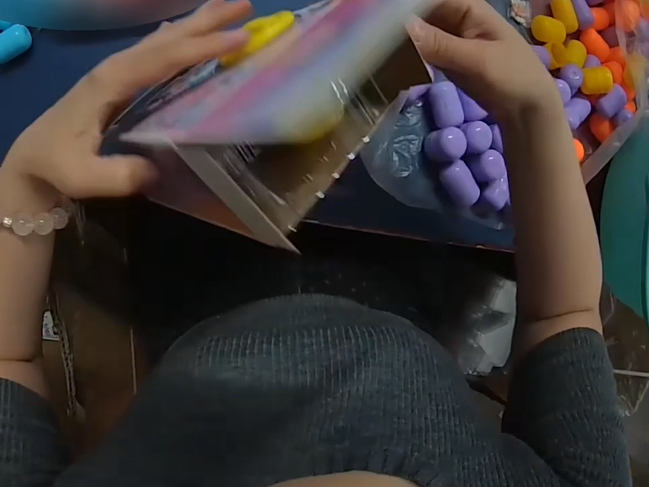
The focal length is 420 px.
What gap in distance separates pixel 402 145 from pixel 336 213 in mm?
94

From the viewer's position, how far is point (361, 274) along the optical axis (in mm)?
480

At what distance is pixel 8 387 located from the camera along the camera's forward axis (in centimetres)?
24.0

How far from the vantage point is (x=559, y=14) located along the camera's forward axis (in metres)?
0.404

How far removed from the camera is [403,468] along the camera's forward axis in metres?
0.212

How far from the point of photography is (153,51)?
0.181 m

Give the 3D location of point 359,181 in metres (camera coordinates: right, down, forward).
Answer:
(0.034, -0.058, 0.397)

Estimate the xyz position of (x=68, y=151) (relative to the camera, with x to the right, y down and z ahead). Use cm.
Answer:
(-12.9, -4.4, 18.0)

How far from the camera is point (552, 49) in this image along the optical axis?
401 mm

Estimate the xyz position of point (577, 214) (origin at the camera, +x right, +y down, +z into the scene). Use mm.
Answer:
(198, -12, 279)

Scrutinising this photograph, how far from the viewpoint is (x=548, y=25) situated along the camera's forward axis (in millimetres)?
394

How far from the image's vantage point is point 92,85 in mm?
184

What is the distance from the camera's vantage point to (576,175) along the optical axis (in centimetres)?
27.1
